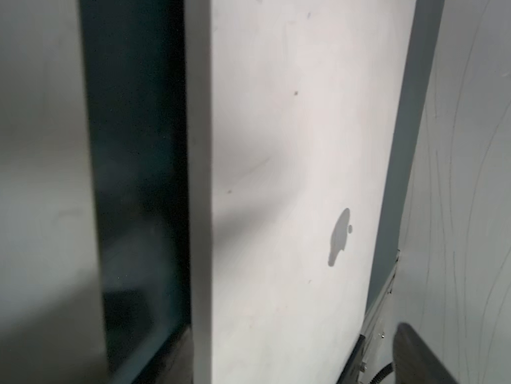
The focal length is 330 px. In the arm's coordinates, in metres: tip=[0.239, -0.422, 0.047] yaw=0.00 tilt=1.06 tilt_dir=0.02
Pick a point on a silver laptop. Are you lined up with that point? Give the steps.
Silver laptop: at (296, 101)
Spot straight below the gripper: (221, 310)
Offset right in the picture ≈ 0.043 m
Offset up in the picture ≈ 0.054 m
Picture right, in the arm's axes = (cos(yaw), sin(yaw)) = (cos(0.00), sin(0.00)) = (1.000, 0.000)
Picture up, in the arm's axes = (-sin(yaw), cos(yaw)) = (0.000, 1.000)
Move = offset right * picture right + offset up * picture up = 0.043 * (1.000, 0.000) + 0.054 * (0.000, 1.000) = (0.043, 0.054) m
Target = tip + move = (0.239, -0.422) + (0.043, 0.054) = (0.282, -0.368) m
Distance to move = sqrt(0.043^2 + 0.054^2) = 0.069 m
Lined up (within 0.02 m)? 0.069 >= 0.02, so no
